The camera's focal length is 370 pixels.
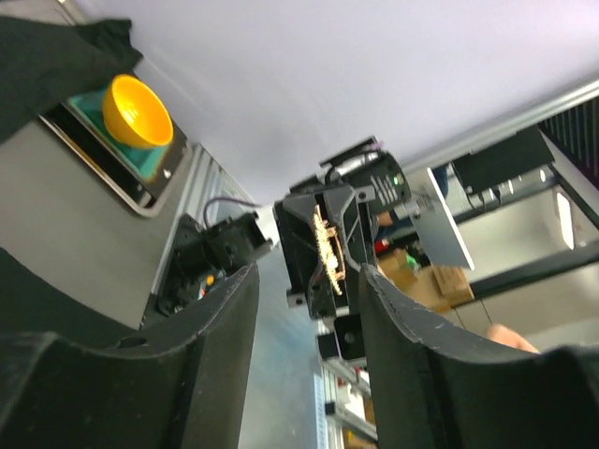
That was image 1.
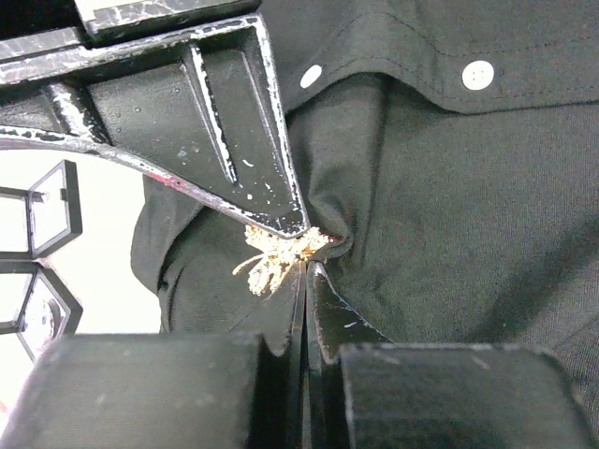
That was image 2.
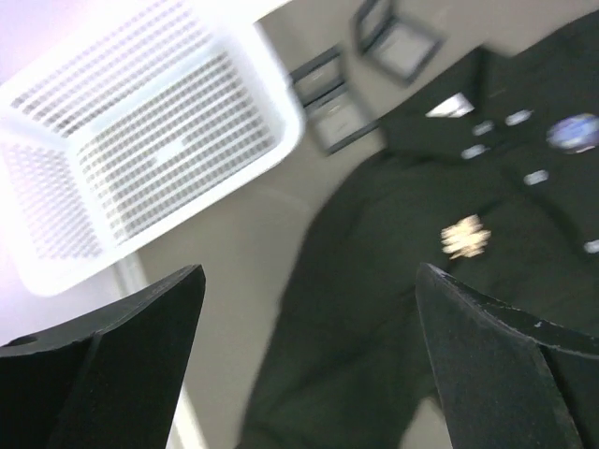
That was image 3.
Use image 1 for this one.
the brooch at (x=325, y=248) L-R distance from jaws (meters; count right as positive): 0.01
